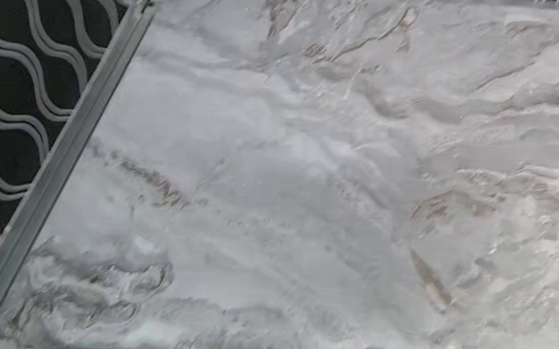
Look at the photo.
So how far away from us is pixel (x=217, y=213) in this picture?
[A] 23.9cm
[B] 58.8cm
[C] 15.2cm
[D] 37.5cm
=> [D]
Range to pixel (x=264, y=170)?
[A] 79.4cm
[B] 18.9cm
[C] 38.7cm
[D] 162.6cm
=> [C]
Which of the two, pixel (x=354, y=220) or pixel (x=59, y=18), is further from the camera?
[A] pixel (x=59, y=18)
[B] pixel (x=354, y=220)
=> [A]
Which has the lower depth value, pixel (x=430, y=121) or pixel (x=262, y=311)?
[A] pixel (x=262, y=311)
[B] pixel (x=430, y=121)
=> [A]
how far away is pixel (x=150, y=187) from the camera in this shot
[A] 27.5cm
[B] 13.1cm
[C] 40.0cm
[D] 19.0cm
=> [C]
